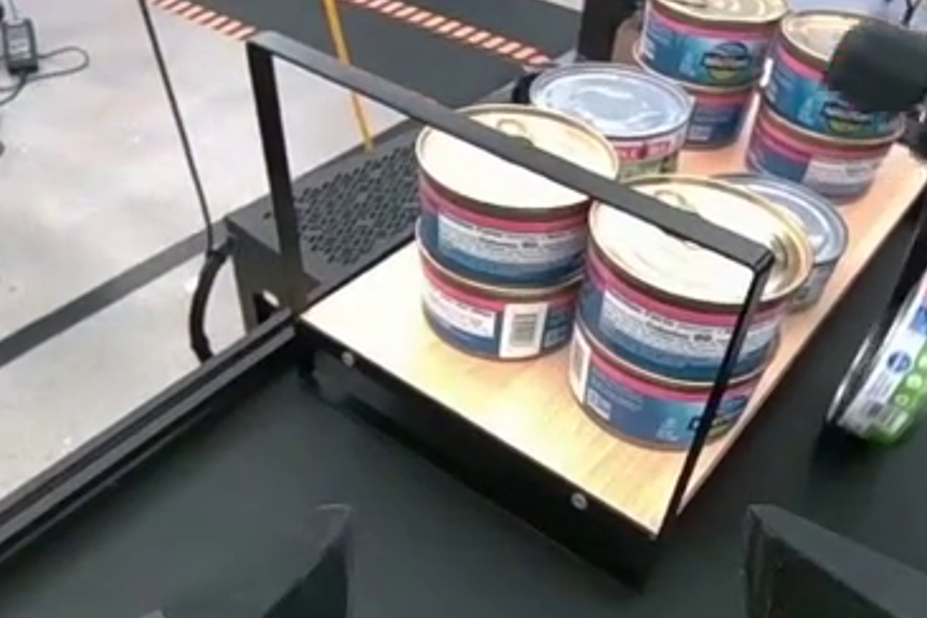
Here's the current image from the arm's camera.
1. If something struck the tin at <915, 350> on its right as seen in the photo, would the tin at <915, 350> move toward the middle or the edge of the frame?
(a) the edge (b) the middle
(b)
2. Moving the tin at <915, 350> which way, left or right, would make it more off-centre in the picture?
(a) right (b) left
(a)
